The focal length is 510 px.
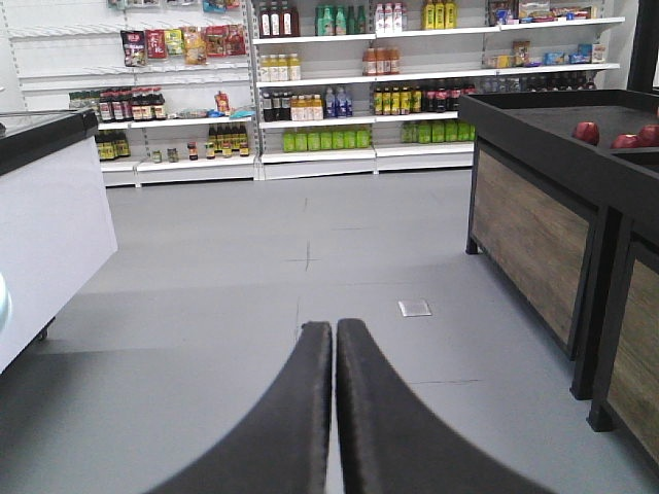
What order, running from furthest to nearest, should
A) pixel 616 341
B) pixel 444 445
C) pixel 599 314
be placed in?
pixel 599 314 → pixel 616 341 → pixel 444 445

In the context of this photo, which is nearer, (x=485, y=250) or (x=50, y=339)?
(x=50, y=339)

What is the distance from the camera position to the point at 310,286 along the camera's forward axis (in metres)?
2.265

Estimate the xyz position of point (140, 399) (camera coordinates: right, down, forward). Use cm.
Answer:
(-58.0, 52.8, 160.0)

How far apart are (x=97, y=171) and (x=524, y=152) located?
140.2 cm

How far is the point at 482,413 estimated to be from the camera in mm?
1473

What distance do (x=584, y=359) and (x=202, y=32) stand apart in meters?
3.570

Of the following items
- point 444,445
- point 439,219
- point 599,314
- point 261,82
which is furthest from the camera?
point 261,82

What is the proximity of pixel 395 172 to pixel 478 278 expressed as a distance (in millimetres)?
1882

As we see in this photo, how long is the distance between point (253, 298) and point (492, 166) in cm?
114.0

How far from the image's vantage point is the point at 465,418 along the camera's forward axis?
1455 mm

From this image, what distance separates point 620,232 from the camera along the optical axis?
3.937ft

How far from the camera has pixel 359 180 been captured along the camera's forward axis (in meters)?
3.840

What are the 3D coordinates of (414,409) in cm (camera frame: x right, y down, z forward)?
(1.5, 3.0, 8.7)

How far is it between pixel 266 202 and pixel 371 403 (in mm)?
3415

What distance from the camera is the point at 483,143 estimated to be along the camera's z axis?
7.196 feet

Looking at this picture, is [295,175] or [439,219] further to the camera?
[295,175]

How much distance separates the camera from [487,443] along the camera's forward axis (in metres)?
1.365

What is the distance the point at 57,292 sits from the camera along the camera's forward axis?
1.482m

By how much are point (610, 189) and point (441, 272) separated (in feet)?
4.096

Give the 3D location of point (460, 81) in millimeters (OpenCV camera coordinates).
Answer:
(1052, -1174, 4038)

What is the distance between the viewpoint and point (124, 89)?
13.389 feet

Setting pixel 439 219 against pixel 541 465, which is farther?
pixel 439 219
